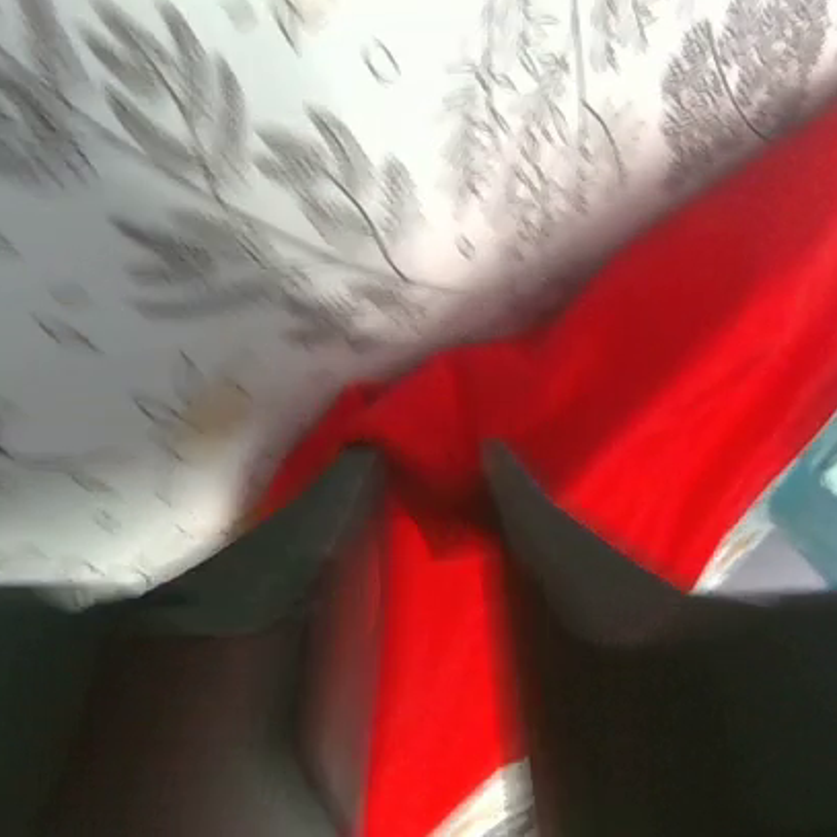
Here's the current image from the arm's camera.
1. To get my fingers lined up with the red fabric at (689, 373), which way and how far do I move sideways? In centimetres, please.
right by 6
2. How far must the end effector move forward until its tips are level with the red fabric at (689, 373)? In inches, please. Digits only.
1
